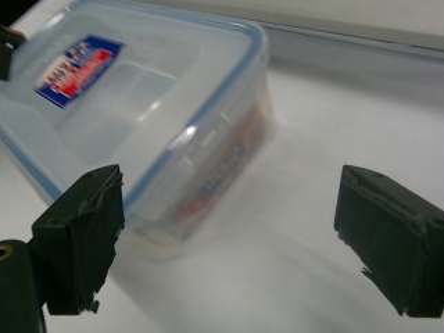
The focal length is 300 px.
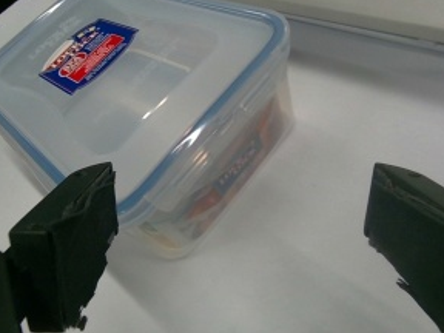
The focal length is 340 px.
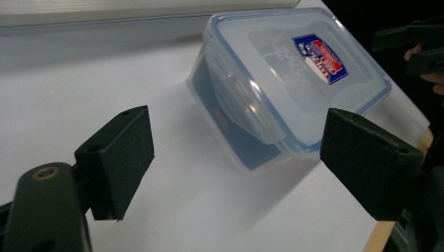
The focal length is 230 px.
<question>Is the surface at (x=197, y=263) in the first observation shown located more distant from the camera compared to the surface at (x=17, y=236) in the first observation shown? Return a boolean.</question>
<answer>False</answer>
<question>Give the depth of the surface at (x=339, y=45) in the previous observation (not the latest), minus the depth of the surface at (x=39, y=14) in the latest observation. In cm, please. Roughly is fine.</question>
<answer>5 cm</answer>
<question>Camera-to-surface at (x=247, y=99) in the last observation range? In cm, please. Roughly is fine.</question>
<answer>16 cm</answer>
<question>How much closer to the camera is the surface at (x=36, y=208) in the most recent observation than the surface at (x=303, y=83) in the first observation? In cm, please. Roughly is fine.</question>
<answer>15 cm</answer>
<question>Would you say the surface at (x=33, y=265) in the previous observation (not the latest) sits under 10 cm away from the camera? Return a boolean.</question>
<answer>True</answer>
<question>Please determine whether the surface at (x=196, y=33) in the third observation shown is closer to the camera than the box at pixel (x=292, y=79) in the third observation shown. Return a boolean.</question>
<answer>False</answer>
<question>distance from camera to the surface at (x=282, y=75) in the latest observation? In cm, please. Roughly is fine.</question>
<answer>17 cm</answer>
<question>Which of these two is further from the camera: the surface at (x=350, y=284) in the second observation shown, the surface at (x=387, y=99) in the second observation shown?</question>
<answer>The surface at (x=387, y=99) in the second observation shown</answer>
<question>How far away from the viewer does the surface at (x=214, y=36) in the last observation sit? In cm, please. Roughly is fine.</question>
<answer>16 cm</answer>
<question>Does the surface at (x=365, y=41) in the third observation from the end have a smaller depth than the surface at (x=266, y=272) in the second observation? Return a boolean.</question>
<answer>False</answer>
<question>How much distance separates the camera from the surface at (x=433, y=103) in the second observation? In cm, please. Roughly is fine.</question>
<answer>18 cm</answer>
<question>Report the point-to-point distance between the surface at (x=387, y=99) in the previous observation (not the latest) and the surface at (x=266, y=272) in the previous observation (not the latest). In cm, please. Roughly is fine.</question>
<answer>12 cm</answer>
